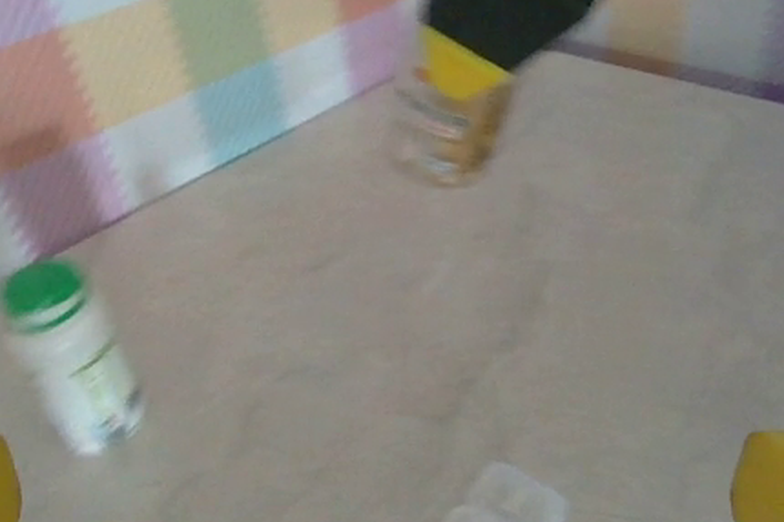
**What is the depth value of the bottle near (61, 336) in metres? A rough figure will do. Number only.**
0.36

**I'd like the real length of the bottle near (61, 336), please. Measure in metres. A rough figure will do. Number only.**
0.11

